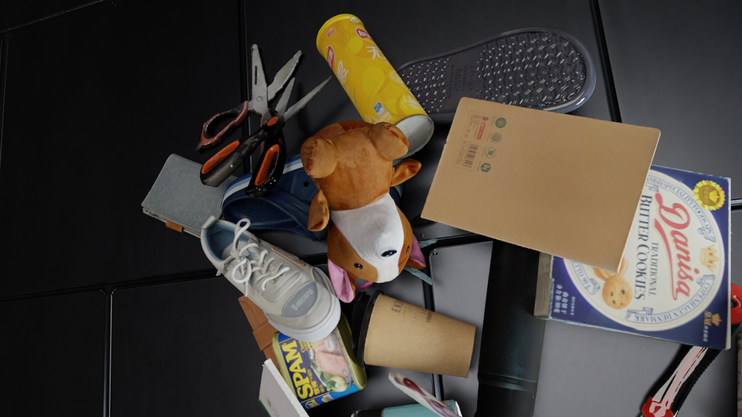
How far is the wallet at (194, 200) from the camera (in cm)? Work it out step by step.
Edge pixels: (151, 186), (221, 214)
True size across the view ~ 11.1 cm
Size in the image = sqrt((221 - 151)**2 + (214 - 186)**2) = 75 px
Focal length ~ 530 px
Distance = focal length * true size / size in the image = 530 * 11.1 / 75 = 78.4 cm
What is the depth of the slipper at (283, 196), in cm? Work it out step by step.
Edge pixels: (224, 192), (317, 192)
True size across the view ~ 11.9 cm
Size in the image = 317 - 224 = 93 px
Distance = focal length * true size / size in the image = 530 * 11.9 / 93 = 67.8 cm
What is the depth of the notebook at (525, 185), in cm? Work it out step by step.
Edge pixels: (443, 146), (638, 202)
True size across the view ~ 21.1 cm
Size in the image = sqrt((638 - 443)**2 + (202 - 146)**2) = 203 px
Distance = focal length * true size / size in the image = 530 * 21.1 / 203 = 55.1 cm
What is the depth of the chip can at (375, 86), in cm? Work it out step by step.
Edge pixels: (327, 19), (420, 150)
True size across the view ~ 20.5 cm
Size in the image = sqrt((420 - 327)**2 + (150 - 19)**2) = 161 px
Distance = focal length * true size / size in the image = 530 * 20.5 / 161 = 67.5 cm
